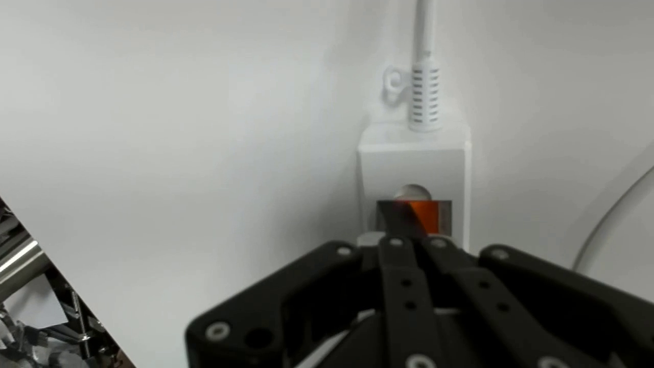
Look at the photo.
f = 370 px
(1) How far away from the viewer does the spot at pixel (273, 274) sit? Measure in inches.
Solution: 4 in.
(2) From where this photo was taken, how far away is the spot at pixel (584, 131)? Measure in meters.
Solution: The spot at pixel (584, 131) sits about 0.17 m away.
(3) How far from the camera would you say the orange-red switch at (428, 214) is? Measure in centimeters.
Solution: It's roughly 16 cm from the lens.
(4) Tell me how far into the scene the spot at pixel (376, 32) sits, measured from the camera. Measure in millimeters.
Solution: 175 mm or so.
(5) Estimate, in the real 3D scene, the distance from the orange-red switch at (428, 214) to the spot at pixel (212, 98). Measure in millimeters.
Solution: ~134 mm
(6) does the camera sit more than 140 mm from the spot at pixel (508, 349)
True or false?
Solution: False
